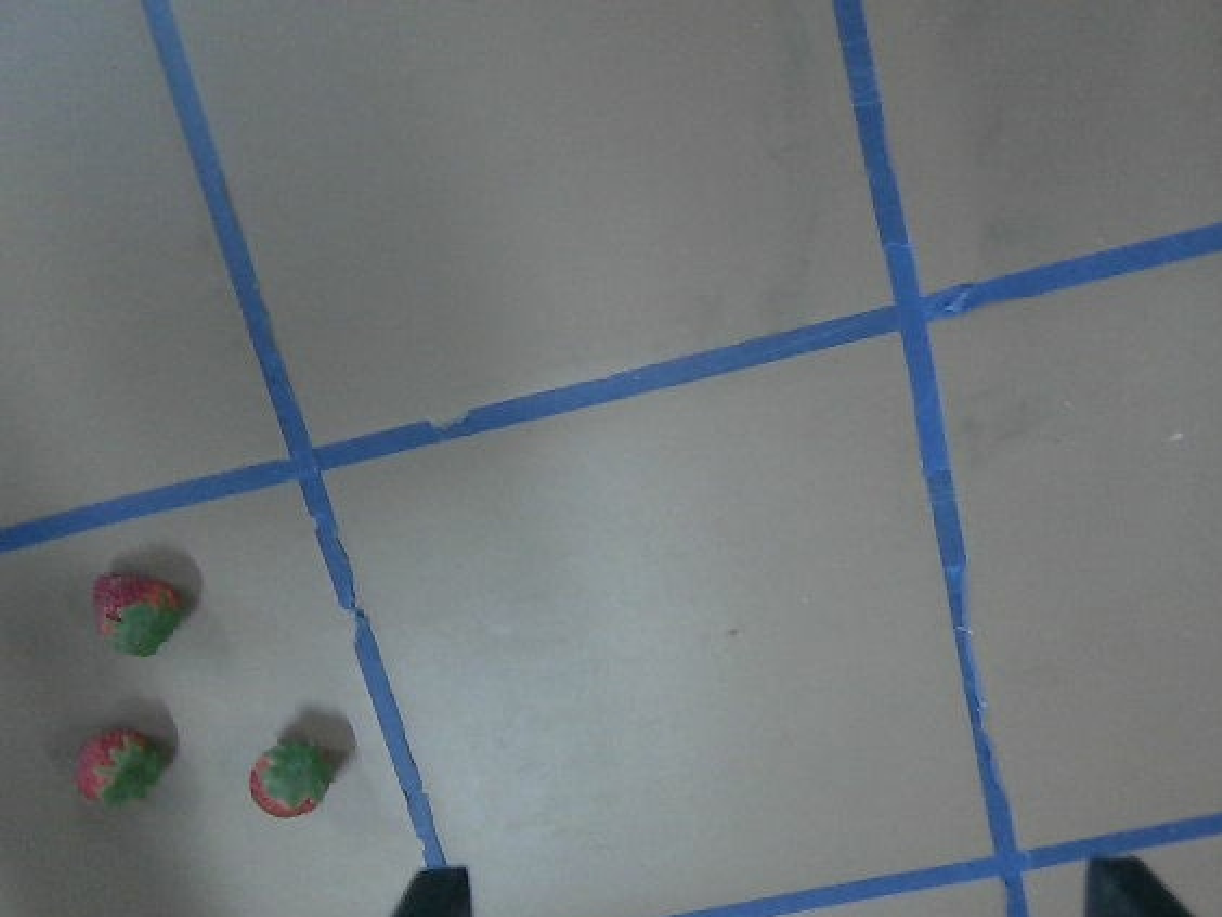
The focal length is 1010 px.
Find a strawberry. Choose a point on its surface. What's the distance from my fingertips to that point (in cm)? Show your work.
Where the fingertips would meet: at (772, 886), depth ≈ 16.0 cm
Strawberry: at (122, 764), depth ≈ 41.5 cm
Forward = object depth - fingertip depth = 41.5 - 16.0 = 25.5 cm
Right of the fingertips ≈ -24.9 cm
Down from the fingertips ≈ 4.1 cm
Distance = √(forward² + right² + down²) = √(25.5² + (-24.9)² + 4.1²) = 35.9 cm
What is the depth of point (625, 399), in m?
0.39
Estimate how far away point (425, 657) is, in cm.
42.2
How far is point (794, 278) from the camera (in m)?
0.38
